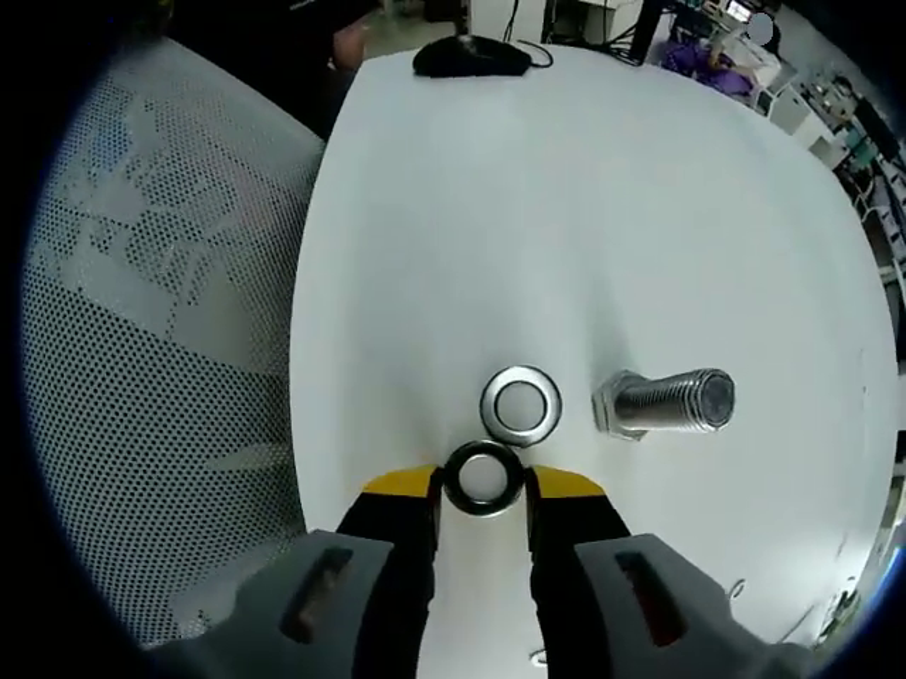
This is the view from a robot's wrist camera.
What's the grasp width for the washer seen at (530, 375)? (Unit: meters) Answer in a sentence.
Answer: The washer seen at (530, 375) is roughly 0.037 m across.
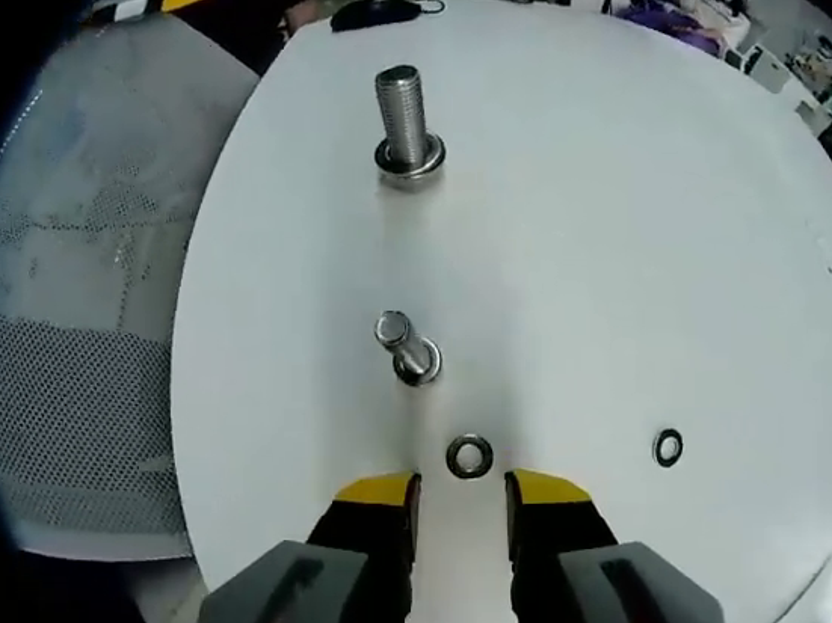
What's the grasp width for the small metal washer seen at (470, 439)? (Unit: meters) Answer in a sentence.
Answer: The small metal washer seen at (470, 439) is roughly 0.020 m across.
